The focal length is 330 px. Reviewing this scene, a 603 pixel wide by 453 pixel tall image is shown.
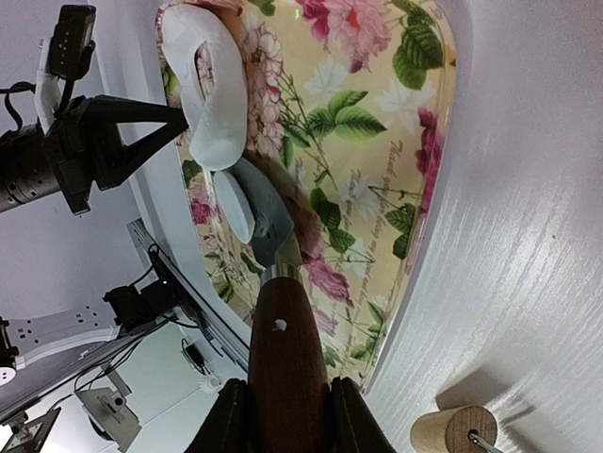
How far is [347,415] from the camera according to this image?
7.1cm

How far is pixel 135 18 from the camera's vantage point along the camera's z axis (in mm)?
251

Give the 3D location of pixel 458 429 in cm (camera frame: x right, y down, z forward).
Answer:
(7.8, 9.6, 12.0)

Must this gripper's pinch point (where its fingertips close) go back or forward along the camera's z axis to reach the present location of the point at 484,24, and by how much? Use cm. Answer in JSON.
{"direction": "back", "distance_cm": 2.1}

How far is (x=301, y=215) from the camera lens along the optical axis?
0.184 meters

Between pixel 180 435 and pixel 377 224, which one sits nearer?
pixel 377 224

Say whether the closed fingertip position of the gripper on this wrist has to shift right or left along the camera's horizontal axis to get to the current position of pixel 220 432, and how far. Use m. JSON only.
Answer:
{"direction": "left", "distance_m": 0.019}

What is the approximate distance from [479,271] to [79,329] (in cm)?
53.7

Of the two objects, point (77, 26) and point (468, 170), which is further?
point (77, 26)

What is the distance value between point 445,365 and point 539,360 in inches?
2.23

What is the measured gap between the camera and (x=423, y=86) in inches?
3.82

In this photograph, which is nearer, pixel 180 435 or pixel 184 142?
pixel 184 142

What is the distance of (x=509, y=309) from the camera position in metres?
0.110

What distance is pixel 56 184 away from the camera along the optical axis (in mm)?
206

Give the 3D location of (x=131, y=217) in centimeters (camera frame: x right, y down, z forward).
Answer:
(-36.0, -2.0, 65.7)

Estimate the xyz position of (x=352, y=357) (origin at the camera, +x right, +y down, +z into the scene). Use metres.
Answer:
(0.042, 0.094, 0.219)

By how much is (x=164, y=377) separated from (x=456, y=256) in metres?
1.758

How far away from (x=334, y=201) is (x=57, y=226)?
61.8 cm

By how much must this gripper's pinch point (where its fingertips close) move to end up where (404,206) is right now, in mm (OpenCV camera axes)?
(43, -60, 34)

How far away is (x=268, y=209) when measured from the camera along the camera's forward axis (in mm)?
191

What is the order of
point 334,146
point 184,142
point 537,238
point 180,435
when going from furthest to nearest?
point 180,435 > point 184,142 > point 334,146 > point 537,238

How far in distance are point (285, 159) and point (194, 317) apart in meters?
0.456

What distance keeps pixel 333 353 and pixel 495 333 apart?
143mm

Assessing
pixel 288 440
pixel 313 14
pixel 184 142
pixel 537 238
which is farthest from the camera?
pixel 184 142

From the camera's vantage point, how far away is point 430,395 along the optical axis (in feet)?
0.571

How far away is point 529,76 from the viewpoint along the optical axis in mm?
71

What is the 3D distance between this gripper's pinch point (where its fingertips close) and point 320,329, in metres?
0.144
